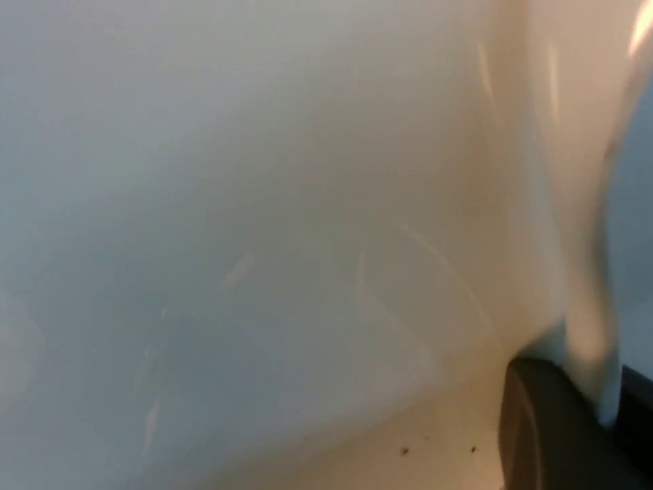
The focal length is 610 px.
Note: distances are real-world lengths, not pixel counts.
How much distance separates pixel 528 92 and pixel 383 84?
0.02m

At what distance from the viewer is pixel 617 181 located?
0.10 meters

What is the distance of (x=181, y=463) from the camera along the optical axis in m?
0.12

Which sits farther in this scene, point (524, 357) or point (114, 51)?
point (524, 357)

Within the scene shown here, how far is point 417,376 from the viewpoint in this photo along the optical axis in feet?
0.37

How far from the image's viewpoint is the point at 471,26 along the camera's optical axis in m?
0.09

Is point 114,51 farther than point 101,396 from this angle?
No

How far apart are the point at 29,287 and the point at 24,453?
37 millimetres

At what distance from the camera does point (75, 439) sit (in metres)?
0.12

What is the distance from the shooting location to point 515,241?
103mm

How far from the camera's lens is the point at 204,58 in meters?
0.09

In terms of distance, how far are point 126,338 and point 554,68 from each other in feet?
0.27

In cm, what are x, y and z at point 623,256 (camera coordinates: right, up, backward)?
(5.0, -0.2, -10.5)

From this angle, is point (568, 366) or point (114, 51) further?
point (568, 366)

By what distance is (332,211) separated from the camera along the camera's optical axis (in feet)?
0.32

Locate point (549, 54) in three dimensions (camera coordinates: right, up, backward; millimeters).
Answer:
(33, 28, -91)

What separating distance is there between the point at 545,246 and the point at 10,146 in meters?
0.09

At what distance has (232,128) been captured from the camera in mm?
91

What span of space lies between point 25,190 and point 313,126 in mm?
45

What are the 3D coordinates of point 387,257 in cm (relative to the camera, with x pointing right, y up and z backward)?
(1.0, -0.2, -10.3)

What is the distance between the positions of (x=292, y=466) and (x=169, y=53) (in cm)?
8.1
